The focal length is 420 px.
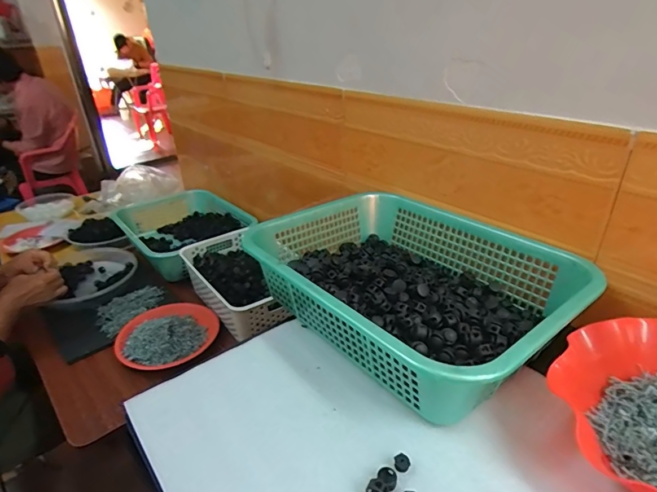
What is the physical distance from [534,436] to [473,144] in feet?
1.244

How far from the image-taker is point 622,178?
0.456m

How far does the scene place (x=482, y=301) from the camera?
0.541 m

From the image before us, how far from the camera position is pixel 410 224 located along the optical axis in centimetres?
70.5

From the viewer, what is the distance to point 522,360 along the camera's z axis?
35.4 cm

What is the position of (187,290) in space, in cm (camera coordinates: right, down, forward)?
(-35.2, 11.2, 104.4)

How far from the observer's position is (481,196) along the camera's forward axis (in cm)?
61.4

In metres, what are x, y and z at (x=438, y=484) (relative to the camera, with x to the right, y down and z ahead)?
(0.095, 0.207, 0.360)

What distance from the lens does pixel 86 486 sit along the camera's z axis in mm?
1104

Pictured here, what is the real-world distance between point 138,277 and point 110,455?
52.0 centimetres

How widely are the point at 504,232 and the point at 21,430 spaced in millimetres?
1040

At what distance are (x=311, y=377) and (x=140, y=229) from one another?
1.030 meters

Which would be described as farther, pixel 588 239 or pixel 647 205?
pixel 588 239

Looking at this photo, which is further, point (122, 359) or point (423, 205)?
point (122, 359)

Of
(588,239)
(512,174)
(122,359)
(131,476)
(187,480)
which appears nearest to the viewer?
(187,480)

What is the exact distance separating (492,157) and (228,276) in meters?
0.583

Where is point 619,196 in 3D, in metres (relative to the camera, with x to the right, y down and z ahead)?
(0.324, -0.055, 0.464)

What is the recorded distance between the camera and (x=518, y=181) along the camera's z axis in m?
0.553

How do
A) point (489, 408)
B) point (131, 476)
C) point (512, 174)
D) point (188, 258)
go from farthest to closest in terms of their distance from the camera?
point (131, 476)
point (188, 258)
point (512, 174)
point (489, 408)

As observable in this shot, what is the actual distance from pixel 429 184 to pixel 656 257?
31.5cm

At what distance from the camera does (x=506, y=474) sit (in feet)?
1.220

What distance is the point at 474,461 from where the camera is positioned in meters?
0.384

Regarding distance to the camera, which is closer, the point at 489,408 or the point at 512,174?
the point at 489,408
